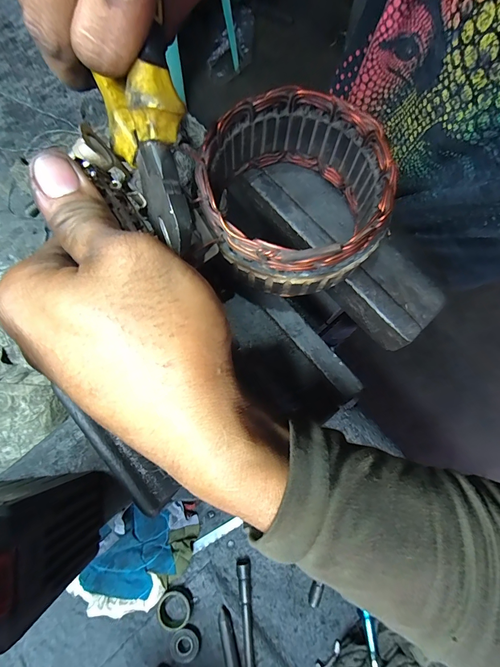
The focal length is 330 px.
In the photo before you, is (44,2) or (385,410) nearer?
(44,2)

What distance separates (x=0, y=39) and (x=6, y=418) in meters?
0.678

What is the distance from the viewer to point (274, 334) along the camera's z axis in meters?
0.223

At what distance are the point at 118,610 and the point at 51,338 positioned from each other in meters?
0.465

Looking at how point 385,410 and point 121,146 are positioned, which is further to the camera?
point 385,410

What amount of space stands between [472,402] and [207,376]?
60.95 inches

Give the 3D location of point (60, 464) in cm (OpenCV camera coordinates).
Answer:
(-17.9, 12.4, 31.4)

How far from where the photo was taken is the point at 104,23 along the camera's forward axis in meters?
0.120

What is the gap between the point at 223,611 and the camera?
413mm

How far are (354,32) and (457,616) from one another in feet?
6.965

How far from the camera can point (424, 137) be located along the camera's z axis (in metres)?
0.248

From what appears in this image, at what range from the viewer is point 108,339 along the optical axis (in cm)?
10.4

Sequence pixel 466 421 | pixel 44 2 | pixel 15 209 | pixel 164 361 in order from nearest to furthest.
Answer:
pixel 164 361 < pixel 44 2 < pixel 15 209 < pixel 466 421

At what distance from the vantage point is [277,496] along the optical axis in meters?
0.106

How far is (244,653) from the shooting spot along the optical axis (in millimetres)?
404

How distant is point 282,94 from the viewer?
0.195 metres

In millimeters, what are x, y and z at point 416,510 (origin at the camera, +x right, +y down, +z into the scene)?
(63, 67, 125)

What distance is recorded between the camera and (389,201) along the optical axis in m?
0.178

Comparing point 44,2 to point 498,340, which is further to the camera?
point 498,340

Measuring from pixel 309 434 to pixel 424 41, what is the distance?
27.1 cm

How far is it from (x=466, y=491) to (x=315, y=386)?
3.77 inches

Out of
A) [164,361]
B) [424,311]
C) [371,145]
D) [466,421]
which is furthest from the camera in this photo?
[466,421]

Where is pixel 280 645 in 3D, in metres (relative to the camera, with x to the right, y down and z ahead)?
(0.038, 0.390, 0.416)
